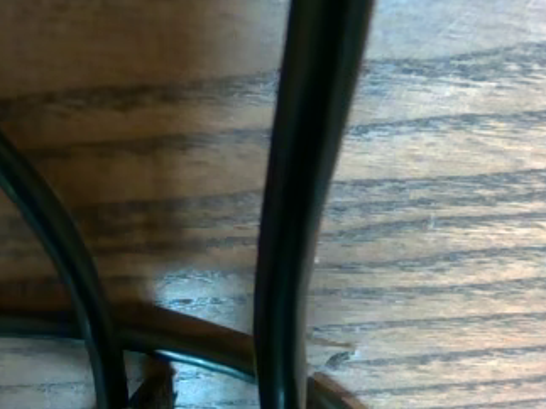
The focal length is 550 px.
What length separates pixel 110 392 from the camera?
0.289 ft

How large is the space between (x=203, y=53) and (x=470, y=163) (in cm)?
4.4

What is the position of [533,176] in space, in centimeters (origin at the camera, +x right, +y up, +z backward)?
(4.1, 0.4, -8.9)

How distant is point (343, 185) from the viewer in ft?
0.275

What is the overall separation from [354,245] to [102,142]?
0.042 m

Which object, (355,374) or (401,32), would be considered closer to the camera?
(401,32)

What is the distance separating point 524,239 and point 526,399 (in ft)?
0.122

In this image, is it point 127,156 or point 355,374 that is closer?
point 127,156

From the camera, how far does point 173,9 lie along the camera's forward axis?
2.73 inches

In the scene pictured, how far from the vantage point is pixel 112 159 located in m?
0.076

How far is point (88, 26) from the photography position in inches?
2.70

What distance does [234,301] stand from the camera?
89 millimetres

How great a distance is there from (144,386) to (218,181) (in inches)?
1.36

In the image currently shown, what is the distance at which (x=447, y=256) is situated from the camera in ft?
0.303

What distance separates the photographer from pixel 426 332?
0.098 metres

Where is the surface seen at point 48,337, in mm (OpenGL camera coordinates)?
(-36, -21, -85)

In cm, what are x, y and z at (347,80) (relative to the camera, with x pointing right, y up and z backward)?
(1.0, 1.7, -7.6)

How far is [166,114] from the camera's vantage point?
0.245 feet
